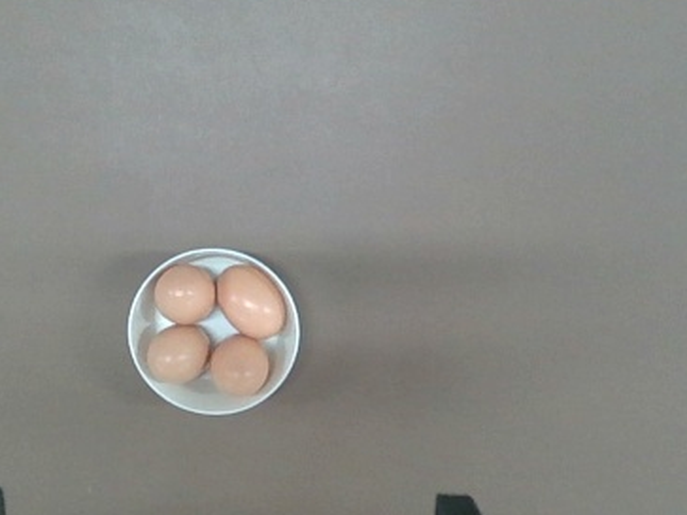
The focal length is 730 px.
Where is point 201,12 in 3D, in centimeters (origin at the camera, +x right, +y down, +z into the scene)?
(-10.2, -17.6, 51.2)

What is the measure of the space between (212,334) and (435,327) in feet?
0.552

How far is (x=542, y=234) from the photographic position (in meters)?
0.561

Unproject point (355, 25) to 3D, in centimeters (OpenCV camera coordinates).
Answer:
(0.8, -16.7, 52.4)

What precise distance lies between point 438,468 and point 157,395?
0.743 feet

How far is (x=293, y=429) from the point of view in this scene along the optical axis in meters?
0.567

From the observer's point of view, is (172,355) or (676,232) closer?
(172,355)

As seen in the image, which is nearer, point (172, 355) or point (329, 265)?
point (172, 355)

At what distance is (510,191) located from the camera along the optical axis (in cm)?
55.3

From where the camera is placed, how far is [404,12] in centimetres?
52.6

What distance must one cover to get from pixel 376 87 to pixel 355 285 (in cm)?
14.7

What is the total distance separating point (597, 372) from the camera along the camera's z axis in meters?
0.581

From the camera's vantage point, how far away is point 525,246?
56.1 centimetres

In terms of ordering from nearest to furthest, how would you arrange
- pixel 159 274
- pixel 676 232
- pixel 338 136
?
pixel 159 274 < pixel 338 136 < pixel 676 232

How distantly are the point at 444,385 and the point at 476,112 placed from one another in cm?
20.8

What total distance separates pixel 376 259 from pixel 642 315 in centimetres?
20.8

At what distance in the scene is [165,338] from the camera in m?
0.499

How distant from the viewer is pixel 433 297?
56.1cm

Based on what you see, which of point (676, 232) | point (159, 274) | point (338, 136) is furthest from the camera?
point (676, 232)

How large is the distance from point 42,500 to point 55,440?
0.052 metres

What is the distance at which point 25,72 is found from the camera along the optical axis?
50.7 centimetres

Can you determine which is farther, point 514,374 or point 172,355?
point 514,374

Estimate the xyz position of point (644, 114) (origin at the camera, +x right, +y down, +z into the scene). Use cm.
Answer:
(21.9, -10.5, 55.3)
